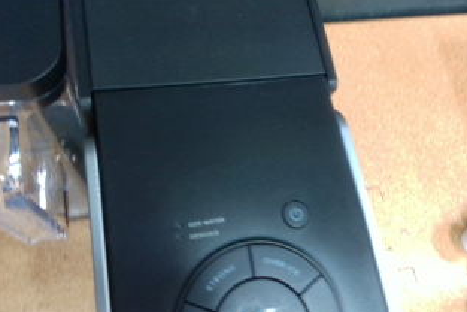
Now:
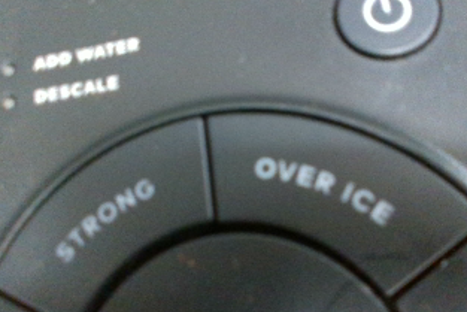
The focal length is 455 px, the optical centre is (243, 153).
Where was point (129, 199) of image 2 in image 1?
[227, 270]
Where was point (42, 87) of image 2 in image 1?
[192, 233]
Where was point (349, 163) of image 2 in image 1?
[288, 259]
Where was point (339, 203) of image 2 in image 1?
[286, 270]
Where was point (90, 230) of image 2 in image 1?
[216, 280]
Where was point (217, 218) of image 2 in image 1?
[254, 275]
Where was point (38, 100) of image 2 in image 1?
[191, 238]
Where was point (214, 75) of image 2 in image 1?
[248, 231]
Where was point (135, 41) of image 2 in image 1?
[223, 219]
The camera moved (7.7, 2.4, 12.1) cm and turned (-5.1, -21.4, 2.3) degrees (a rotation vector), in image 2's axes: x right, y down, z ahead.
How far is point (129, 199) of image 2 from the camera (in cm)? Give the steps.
Match in image 1: (227, 270)
Lens distortion: small
With the camera's turn undone = (227, 270) rotated by (5.1, 21.4, -2.3) degrees = (406, 230)
Disparity in x = 406 - 129 = 277 px
Pixels from centre = 406 - 243 = 163 px
Depth = (focal length * move right - pixels from centre * move ahead) / disparity = (455 * 7.7 - 163 * 12.1) / 277 = (3503.5 - 1972.3) / 277 = 1531.2 / 277 = 5.5 cm
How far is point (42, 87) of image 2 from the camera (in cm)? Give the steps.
Match in image 1: (192, 233)
Lens distortion: small
With the camera's turn undone = (192, 233) rotated by (5.1, 21.4, -2.3) degrees = (367, 192)
Disparity in x = 367 - 42 = 325 px
Pixels from centre = 367 - 243 = 124 px
Depth = (focal length * move right - pixels from centre * move ahead) / disparity = (455 * 7.7 - 124 * 12.1) / 325 = (3503.5 - 1500.4) / 325 = 2003.1 / 325 = 6.2 cm
